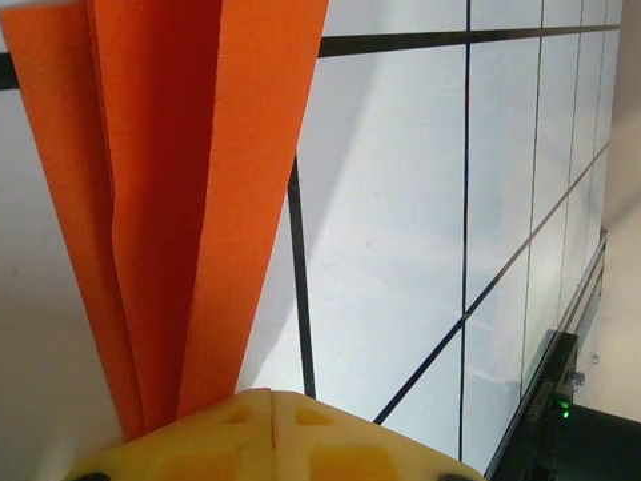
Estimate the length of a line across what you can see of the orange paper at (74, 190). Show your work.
Actual span ≈ 5.2 cm
Endpoints: (41, 5), (112, 397)
Span in the image = sqrt((112 - 41)^2 + (397 - 5)^2) = 398 px
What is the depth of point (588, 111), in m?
0.370
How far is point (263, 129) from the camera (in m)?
0.082
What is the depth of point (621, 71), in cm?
49.3
